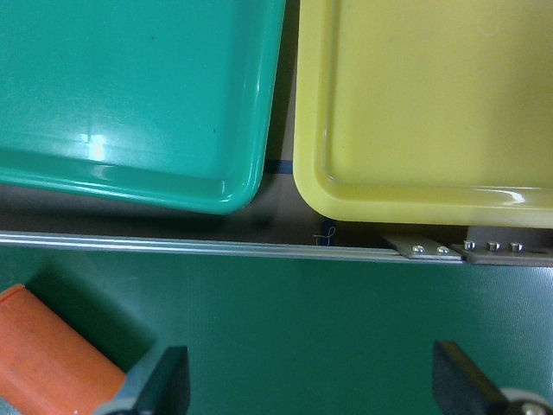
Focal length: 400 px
Input: Shift the hand to face the green tray at pixel 135,101: how much over and up or down, in m? Roughly is fine.
Output: 0.11 m left, then 0.12 m up
Input: Shift the hand to face the plain orange cylinder: how much over and up or down, in m? Roughly is fine.
Output: 0.13 m left, then 0.04 m down
Input: Estimate the distance between the camera and the green tray at pixel 135,101. (in m) Roughly is fine.
Output: 0.28 m
Input: How far forward of the tool tip is the plain orange cylinder, along the tool axis, in m? Roughly is fine.
Output: 0.05 m
